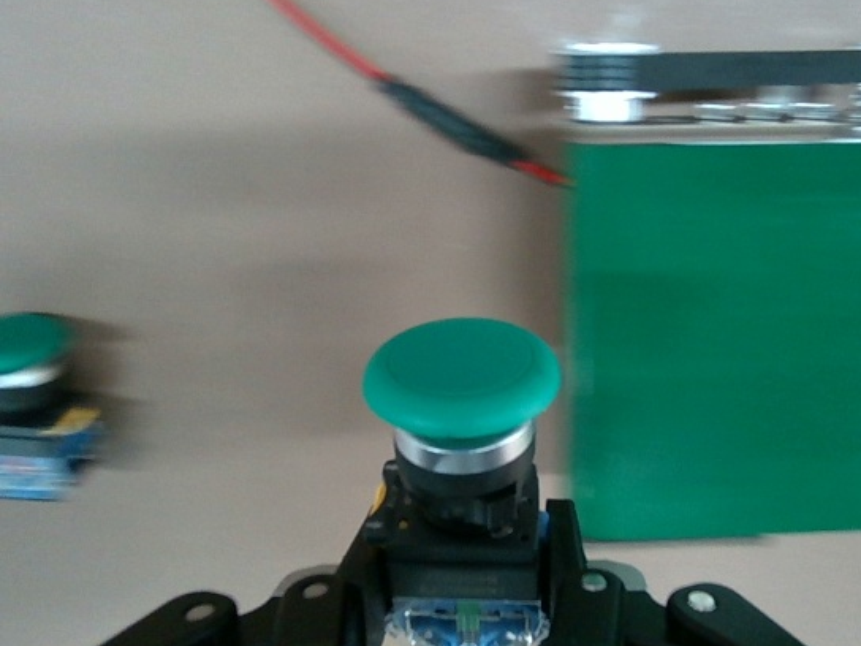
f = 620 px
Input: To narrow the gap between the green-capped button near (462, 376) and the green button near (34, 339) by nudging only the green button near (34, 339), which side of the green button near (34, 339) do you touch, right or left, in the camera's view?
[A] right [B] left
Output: B
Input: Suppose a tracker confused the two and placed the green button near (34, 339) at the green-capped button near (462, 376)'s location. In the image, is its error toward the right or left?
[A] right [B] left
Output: A
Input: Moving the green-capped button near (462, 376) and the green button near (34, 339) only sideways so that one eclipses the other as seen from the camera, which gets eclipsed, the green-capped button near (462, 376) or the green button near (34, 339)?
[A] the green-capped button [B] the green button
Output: B
